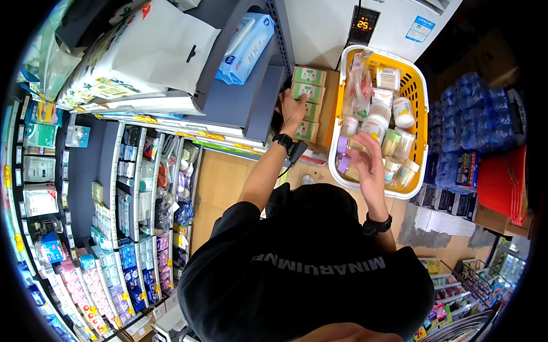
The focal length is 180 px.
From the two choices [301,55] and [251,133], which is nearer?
[251,133]

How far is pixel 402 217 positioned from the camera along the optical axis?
56.07 inches

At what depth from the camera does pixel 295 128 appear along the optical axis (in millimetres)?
505

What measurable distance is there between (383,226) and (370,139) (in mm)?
205

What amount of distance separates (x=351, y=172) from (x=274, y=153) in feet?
0.69

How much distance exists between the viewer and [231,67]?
0.28 metres

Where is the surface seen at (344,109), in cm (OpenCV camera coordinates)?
(24.6, -20.3, 52.5)

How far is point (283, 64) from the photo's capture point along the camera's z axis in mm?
512

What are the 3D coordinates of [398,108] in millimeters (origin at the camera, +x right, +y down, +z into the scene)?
(400, -192, 419)

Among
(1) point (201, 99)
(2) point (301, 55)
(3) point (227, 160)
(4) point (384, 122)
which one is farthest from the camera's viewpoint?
(3) point (227, 160)

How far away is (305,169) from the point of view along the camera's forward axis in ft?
5.27

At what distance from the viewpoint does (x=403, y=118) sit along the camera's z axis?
0.42m

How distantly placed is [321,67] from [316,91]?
137mm

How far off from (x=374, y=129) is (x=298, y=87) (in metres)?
0.31

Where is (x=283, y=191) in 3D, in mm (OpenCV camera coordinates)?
(49, 78, 662)

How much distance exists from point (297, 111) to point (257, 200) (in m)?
0.29

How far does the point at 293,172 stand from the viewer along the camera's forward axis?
5.180 ft

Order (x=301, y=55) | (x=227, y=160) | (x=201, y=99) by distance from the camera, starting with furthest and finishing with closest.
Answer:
(x=227, y=160) > (x=301, y=55) > (x=201, y=99)

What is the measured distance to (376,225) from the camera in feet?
1.09

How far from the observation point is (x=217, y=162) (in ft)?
5.82

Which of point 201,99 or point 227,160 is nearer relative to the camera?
point 201,99

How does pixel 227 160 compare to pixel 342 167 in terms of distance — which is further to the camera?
pixel 227 160

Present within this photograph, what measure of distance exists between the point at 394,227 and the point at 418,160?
1507mm
